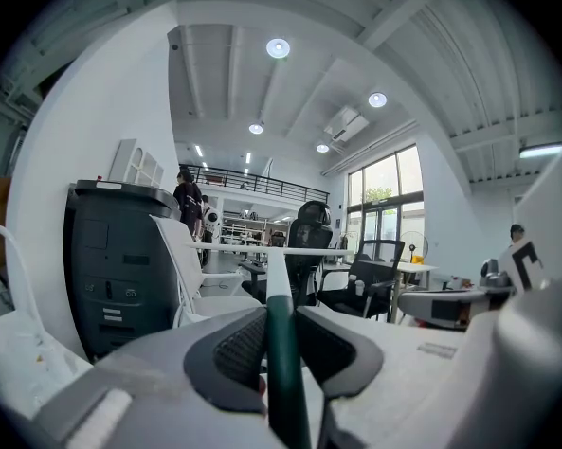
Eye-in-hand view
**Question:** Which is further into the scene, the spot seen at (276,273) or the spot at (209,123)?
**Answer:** spot at (209,123)

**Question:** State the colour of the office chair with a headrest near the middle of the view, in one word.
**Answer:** Black

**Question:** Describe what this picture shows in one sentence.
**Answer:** A gripper holds a dark green handle in a bright, high-ceilinged workspace with office chairs, tables, a large dark cabinet-like unit and people in the background.

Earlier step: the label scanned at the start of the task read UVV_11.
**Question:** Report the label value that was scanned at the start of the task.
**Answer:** The label scanned at the start read UVV_11.

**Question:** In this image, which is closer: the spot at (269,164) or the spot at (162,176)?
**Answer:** spot at (162,176)

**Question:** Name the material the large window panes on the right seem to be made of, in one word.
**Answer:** Glass

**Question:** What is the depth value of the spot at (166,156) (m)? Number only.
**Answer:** 2.31

